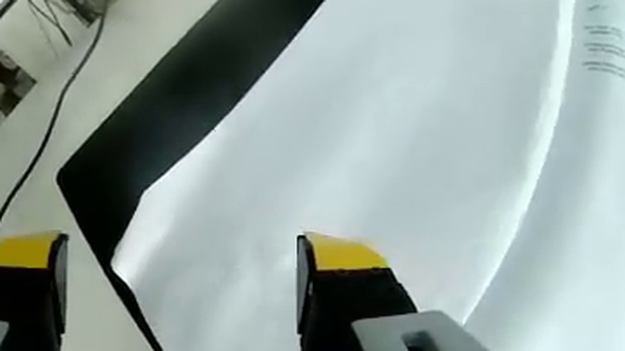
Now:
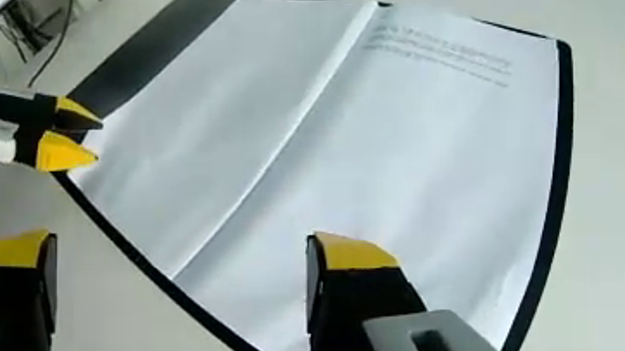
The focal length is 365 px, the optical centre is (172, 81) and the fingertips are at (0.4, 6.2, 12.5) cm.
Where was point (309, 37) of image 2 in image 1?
[494, 22]
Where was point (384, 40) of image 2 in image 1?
[612, 55]
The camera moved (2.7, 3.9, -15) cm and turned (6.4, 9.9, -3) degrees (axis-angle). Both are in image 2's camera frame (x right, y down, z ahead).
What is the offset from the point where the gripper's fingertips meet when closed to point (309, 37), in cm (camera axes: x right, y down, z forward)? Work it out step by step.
In image 1: (494, 22)
Lens distortion: too large to triangulate
Depth by eye ≈ 31.6 cm
Right of the camera ≈ 12.6 cm
Down from the camera ≈ -4.1 cm
Offset = (right, down, depth) − fingertips = (12.6, -4.1, 31.6) − (0.4, 6.2, 12.5) = (12.2, -10.3, 19.1) cm
Between the fingers? no
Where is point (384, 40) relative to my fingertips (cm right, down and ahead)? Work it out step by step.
In image 1: (612, 55)
Lens distortion: too large to triangulate
Depth by eye ≈ 26.3 cm
Right of the camera ≈ 17.4 cm
Down from the camera ≈ -3.4 cm
Offset = (right, down, depth) − fingertips = (17.4, -3.4, 26.3) − (0.4, 6.2, 12.5) = (17.0, -9.6, 13.8) cm
Between the fingers? no
